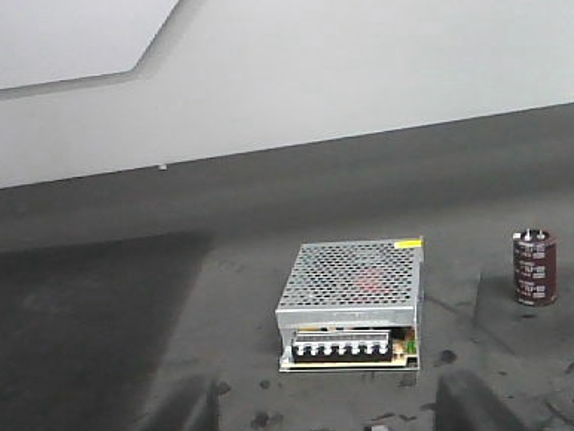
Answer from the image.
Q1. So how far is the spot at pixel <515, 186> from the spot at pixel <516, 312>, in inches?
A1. Best guess: 9.8 in.

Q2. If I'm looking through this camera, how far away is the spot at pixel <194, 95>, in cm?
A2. Around 96.3 cm.

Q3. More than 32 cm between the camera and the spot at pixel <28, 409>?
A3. Yep.

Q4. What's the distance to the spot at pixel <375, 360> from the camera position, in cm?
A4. Roughly 48.9 cm from the viewpoint.

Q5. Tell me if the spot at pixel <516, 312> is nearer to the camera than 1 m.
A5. Yep.

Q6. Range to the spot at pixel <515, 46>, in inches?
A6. 37.6 in from the camera.

